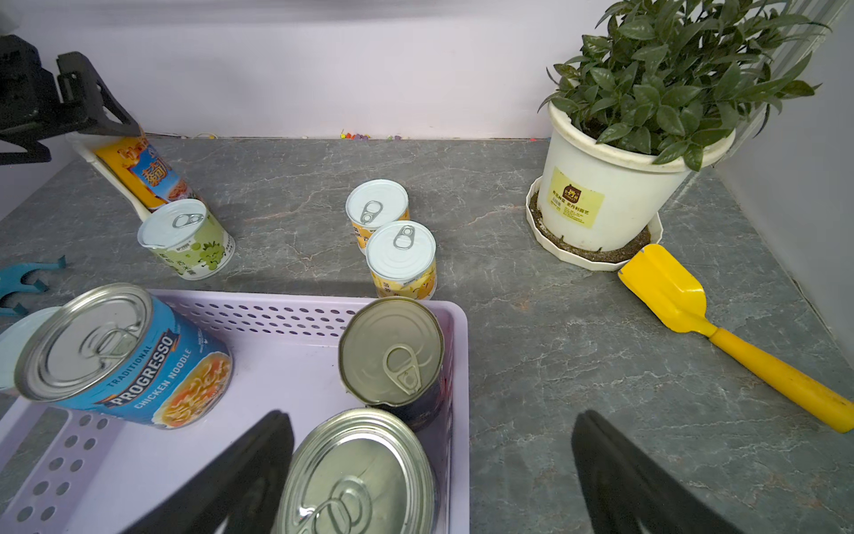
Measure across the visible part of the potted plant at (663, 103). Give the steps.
Actual span ~ 15.6 cm
Endpoints: (607, 34), (712, 163)
Span in pixels = sqrt((712 - 607)**2 + (163 - 34)**2) = 166 px
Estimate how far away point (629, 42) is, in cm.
26.3
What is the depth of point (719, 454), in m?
0.26
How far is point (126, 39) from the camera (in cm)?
47.2
